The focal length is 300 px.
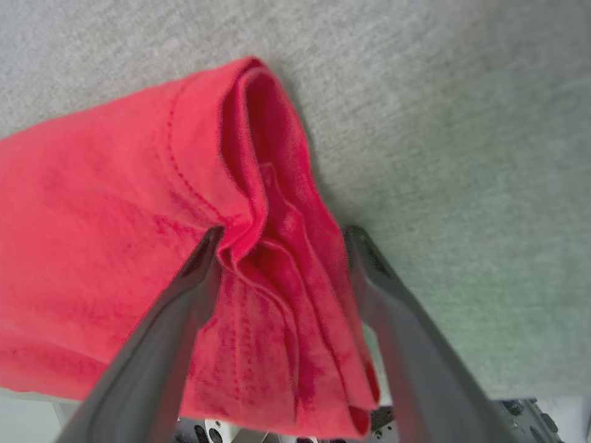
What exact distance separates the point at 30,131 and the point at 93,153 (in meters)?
0.044

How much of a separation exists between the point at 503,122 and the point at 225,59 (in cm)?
6.9

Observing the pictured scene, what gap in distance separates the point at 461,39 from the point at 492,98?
1.4 cm

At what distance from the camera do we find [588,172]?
0.064 metres

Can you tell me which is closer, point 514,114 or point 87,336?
point 514,114

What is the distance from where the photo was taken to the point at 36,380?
0.482 feet

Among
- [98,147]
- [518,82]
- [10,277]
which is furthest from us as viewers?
[10,277]

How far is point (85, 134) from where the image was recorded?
84 mm

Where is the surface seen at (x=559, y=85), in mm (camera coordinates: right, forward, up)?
(53, 60, 27)

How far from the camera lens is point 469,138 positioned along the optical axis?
0.069m

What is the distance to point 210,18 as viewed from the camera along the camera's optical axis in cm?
7.8

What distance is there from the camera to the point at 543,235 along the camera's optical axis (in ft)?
0.234

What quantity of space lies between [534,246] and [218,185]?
0.078m

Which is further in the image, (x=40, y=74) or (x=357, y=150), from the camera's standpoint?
(x=40, y=74)

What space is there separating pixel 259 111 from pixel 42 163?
0.247 ft

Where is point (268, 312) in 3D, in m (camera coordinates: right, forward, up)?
(-0.009, 0.098, -0.030)

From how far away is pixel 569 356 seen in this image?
0.264 feet

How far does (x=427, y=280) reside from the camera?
8.5 cm

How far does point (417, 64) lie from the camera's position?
6.7 centimetres

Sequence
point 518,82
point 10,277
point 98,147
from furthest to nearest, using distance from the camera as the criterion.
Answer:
1. point 10,277
2. point 98,147
3. point 518,82

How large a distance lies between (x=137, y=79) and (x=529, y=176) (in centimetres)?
10.8

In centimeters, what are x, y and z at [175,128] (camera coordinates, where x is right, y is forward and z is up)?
(-3.0, 7.3, 2.3)
